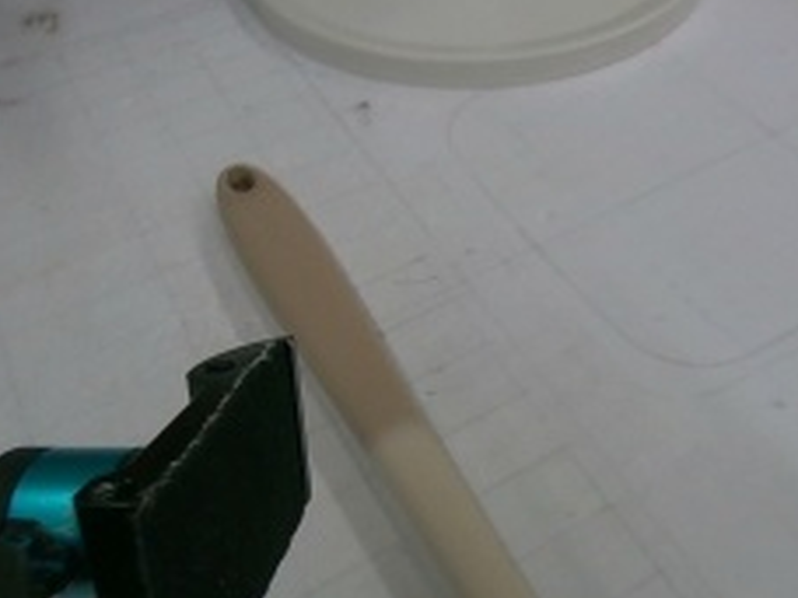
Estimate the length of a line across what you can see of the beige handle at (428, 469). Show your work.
Real size: about 1.6 cm
Endpoints: (393, 492), (450, 456)
Size in pixels = sqrt((450 - 393)^2 + (492 - 456)^2) = 67 px
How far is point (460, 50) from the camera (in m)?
0.283
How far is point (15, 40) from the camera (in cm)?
31.0
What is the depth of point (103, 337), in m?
0.220
